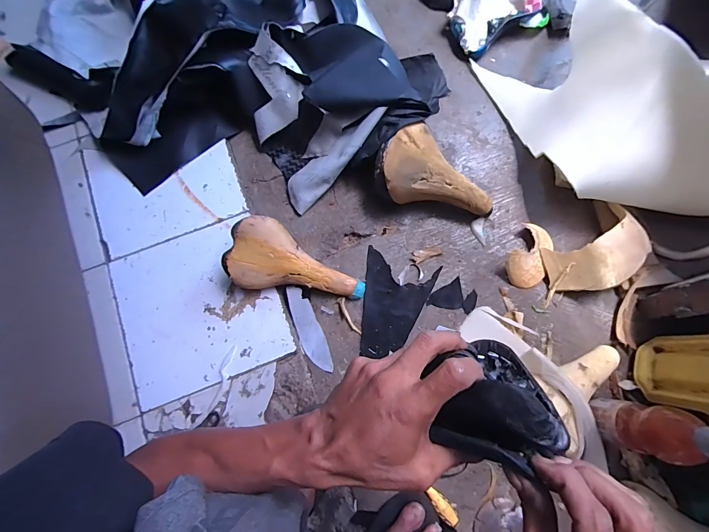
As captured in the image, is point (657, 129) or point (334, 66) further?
point (334, 66)

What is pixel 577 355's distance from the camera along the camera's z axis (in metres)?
0.621

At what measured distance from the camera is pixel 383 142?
25.22 inches

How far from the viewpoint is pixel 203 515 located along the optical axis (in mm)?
224

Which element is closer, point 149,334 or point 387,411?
point 387,411

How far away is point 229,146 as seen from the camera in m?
0.756

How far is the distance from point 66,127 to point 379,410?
885mm

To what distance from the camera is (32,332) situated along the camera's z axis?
512 millimetres

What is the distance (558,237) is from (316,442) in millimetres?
618

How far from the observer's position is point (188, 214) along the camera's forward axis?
28.25 inches

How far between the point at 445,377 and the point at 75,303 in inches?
26.93

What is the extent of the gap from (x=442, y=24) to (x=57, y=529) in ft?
3.255

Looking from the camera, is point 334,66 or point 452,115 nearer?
point 334,66

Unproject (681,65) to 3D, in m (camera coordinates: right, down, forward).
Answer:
(0.493, -0.302, 0.529)

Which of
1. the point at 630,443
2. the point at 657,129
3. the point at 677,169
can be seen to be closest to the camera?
the point at 630,443

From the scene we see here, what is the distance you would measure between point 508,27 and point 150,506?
982 mm

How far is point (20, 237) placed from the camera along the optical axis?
578 mm

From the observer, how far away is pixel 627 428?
484 millimetres

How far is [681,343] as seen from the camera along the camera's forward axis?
561mm

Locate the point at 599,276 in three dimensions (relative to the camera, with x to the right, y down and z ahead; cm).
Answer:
(41.9, 1.8, 60.0)

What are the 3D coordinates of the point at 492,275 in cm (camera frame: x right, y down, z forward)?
(26.3, 1.9, 67.0)

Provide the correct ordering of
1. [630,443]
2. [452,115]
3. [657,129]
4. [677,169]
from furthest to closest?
[452,115] → [677,169] → [657,129] → [630,443]

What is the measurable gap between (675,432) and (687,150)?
44.8 cm
